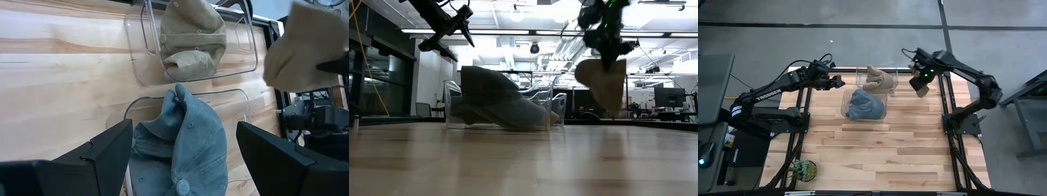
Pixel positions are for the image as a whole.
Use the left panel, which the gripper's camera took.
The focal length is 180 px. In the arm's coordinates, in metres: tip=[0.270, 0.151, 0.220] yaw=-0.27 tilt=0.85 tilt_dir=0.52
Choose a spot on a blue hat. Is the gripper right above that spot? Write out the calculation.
Blue hat: at (191, 147)
Where the gripper would land: (96, 135)
Error right in the image ≈ 0.075 m
Error up in the image ≈ -0.016 m
Image right, in the arm's axes = (cos(yaw), sin(yaw)) = (cos(-0.27), sin(-0.27)) = (0.964, -0.267)
Image up, in the arm's axes = (-sin(yaw), cos(yaw)) = (0.267, 0.964)
Move = error right × image right + error up × image up = 0.075 × (0.964, -0.267) + (-0.016) × (0.267, 0.964) = (0.068, -0.035) m
Goal = tip + move = (0.270, 0.151) + (0.068, -0.035) = (0.338, 0.116) m
Length of the move = √(0.068² + (-0.035)²) = 0.076 m
Lined up (within 0.02 m)? 0.076 ≥ 0.02, so no
